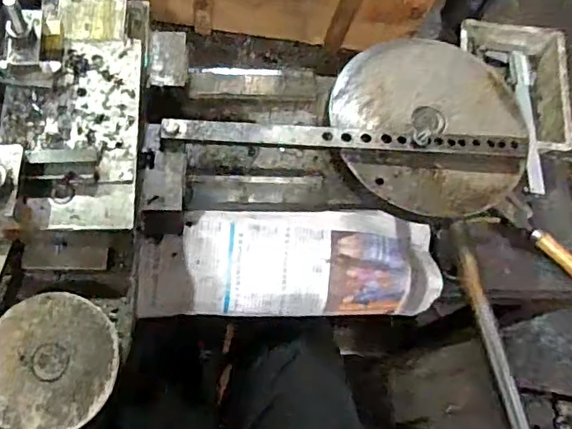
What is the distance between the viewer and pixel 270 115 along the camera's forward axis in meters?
0.590

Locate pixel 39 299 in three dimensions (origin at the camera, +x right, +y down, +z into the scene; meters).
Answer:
(-0.189, 0.065, 0.414)

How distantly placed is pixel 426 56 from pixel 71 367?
0.442m

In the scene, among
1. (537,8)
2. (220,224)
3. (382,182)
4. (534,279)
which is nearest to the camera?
(382,182)

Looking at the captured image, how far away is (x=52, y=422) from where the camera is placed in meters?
0.393

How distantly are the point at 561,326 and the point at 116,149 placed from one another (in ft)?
4.535

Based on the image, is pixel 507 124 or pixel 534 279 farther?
pixel 534 279

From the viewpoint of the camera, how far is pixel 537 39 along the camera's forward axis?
763mm

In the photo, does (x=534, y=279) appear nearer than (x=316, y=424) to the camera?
No

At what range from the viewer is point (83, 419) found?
1.303 feet

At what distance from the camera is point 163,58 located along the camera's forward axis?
1.787 ft

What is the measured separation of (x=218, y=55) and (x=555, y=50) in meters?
0.418

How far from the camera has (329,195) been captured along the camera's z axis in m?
0.561

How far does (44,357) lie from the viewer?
0.405 m

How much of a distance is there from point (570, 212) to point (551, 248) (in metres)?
0.893

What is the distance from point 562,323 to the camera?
1526 mm

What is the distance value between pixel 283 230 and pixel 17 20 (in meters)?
0.334

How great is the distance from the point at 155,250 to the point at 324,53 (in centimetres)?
33.9

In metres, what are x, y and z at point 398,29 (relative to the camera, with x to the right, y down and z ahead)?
(0.131, -0.225, 0.700)

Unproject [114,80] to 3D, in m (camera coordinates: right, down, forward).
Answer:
(-0.148, -0.115, 0.463)

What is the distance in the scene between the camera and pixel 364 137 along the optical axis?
0.533 metres

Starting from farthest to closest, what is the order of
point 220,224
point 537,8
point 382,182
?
point 537,8 > point 220,224 > point 382,182

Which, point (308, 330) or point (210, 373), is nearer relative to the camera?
point (308, 330)
